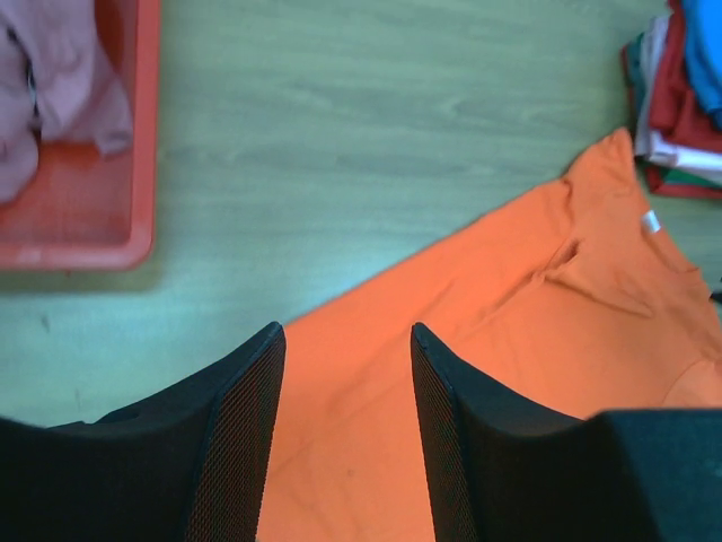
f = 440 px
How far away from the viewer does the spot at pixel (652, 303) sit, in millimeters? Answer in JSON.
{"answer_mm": 550}
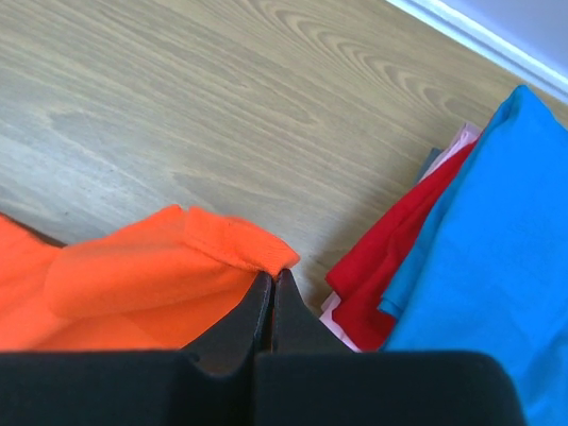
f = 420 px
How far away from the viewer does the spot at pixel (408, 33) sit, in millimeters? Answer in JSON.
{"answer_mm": 385}
